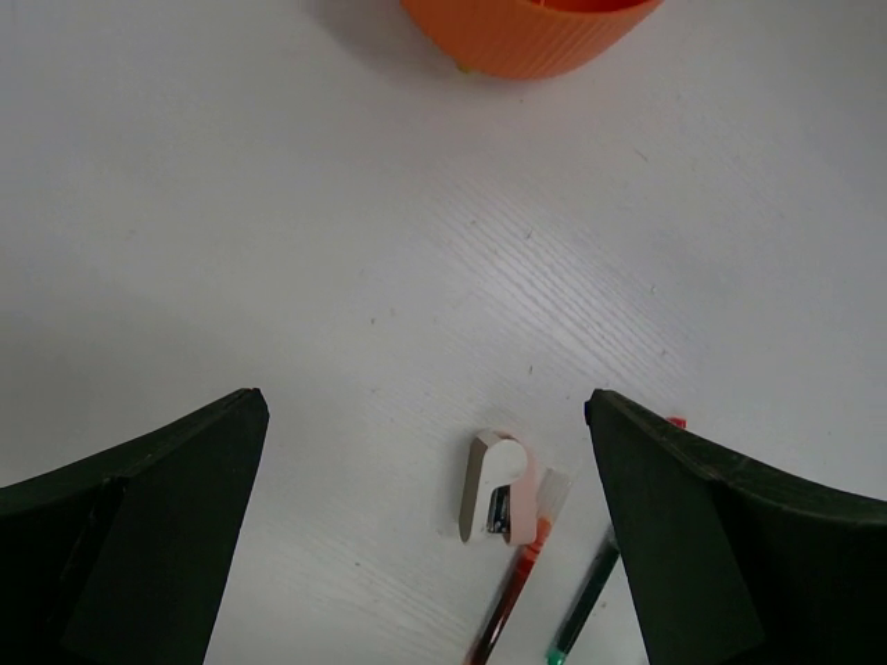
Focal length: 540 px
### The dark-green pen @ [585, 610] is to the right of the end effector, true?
yes

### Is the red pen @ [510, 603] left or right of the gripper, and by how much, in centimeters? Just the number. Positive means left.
-4.4

